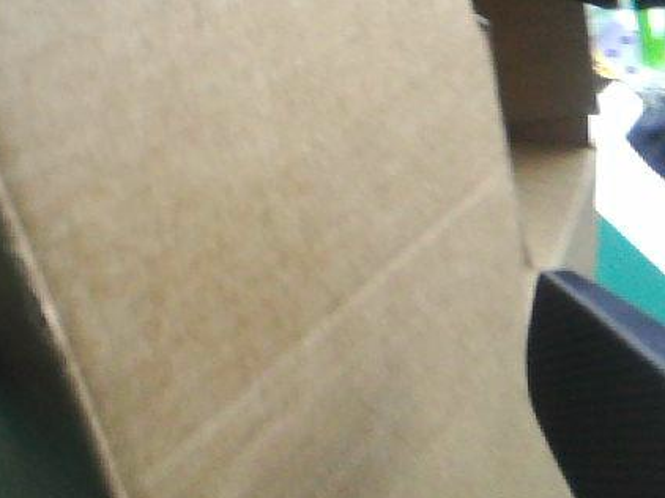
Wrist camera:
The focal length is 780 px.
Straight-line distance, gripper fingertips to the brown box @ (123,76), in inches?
1.8 inches
